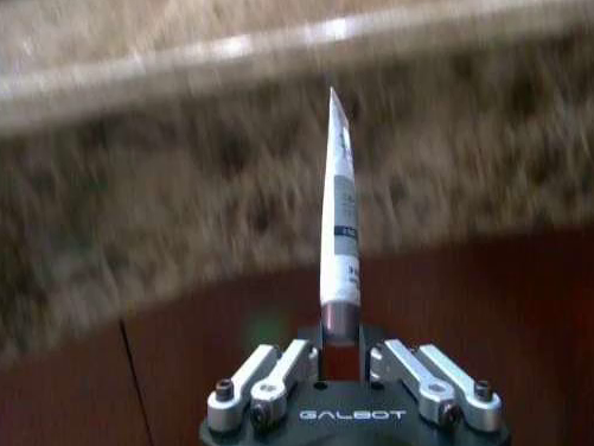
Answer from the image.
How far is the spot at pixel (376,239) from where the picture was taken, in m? approximately 0.459 m
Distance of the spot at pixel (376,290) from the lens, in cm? approximately 47.3 cm
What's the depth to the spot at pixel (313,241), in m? approximately 0.463 m
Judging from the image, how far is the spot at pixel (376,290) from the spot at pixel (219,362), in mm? approximately 227 mm
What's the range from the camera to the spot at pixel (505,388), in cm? approximately 51.5 cm
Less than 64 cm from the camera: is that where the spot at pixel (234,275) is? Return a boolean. true
